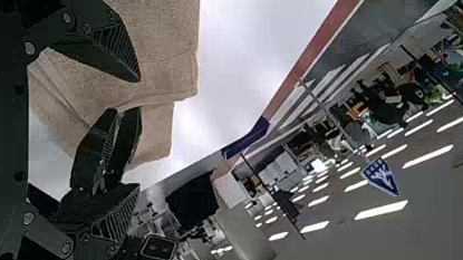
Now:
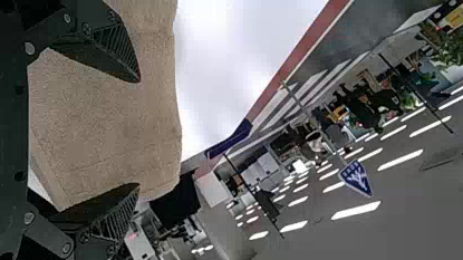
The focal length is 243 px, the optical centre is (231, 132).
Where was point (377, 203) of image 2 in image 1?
[404, 202]
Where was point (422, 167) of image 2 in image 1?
[453, 164]
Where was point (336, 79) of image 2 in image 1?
[355, 74]
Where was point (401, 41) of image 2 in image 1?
[424, 31]
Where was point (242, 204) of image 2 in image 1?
[260, 205]
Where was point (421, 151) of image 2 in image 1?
[451, 146]
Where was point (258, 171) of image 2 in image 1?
[276, 171]
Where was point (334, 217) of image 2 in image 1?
[357, 217]
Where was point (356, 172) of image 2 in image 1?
[380, 170]
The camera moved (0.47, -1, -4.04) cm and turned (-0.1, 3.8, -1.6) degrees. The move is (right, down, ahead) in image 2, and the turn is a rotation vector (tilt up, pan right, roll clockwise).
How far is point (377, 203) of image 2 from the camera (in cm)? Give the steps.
In image 1: (404, 202)
Lens distortion: small
Without the rotation = (404, 202) rotated by (0.1, -3.8, 1.6) degrees = (379, 203)
Disparity in x = 379 - 377 = 2 px, too small to triangulate
Depth by eye ≈ 472.0 cm
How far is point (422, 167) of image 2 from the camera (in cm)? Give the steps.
In image 1: (453, 164)
Lens distortion: small
Without the rotation = (453, 164) rotated by (0.1, -3.8, 1.6) degrees = (424, 167)
Disparity in x = 424 - 422 = 2 px, too small to triangulate
Depth by eye ≈ 483.5 cm
